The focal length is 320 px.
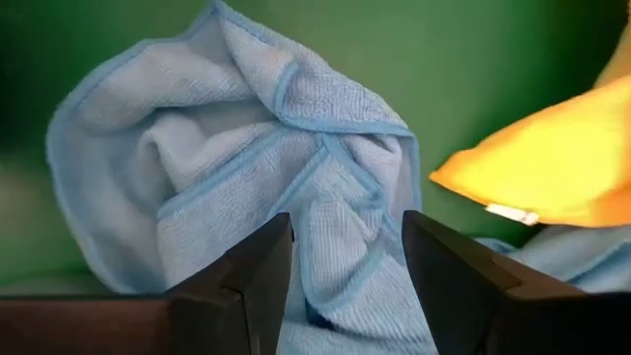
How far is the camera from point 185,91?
14.1 cm

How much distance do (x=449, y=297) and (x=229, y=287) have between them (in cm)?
5.1

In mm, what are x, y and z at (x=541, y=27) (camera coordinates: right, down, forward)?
(122, -80, 170)

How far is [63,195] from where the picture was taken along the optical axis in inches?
5.32

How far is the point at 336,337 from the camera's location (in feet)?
0.49

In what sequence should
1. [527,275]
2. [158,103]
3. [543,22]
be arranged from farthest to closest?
[543,22]
[158,103]
[527,275]

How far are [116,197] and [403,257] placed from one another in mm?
140

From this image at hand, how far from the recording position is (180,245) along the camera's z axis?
0.455 feet

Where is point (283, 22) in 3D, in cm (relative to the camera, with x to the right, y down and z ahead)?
(-1.6, -7.7, 15.9)

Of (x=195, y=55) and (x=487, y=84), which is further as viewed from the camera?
(x=487, y=84)

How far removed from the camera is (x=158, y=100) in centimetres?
13.9

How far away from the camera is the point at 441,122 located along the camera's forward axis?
173 mm

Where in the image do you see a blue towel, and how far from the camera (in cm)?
(295, 187), 14.8 cm

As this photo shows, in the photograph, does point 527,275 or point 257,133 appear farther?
point 257,133

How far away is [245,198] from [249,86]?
0.169ft

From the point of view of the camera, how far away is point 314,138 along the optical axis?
0.484 feet

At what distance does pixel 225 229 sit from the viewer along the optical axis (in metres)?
0.14

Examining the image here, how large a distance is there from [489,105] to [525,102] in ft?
0.07
